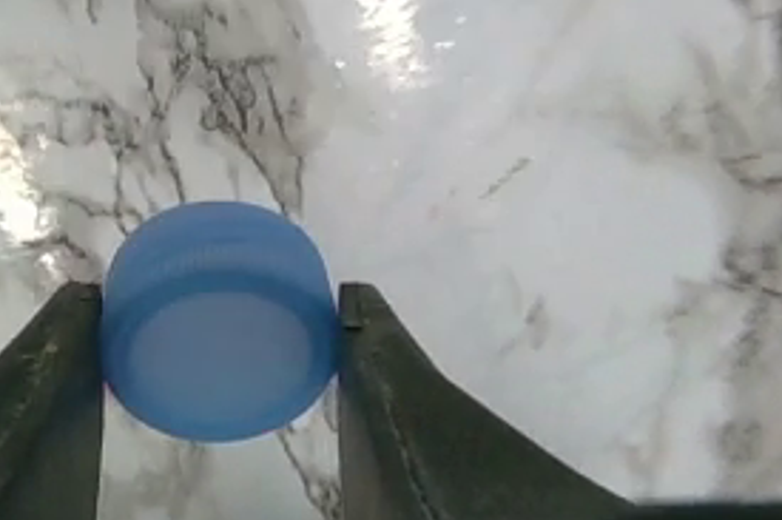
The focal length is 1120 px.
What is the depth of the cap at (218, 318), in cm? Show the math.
Actual size ≈ 3.2 cm
Edge pixels: (218, 203), (218, 444)
Size in pixels = 444 − 203 = 241 px
Depth = focal length × actual size ÷ size in pixels = 1120 × 3.2 ÷ 241 = 14.9 cm
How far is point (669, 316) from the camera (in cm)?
27.1
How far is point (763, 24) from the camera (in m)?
0.240
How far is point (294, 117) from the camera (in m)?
0.240
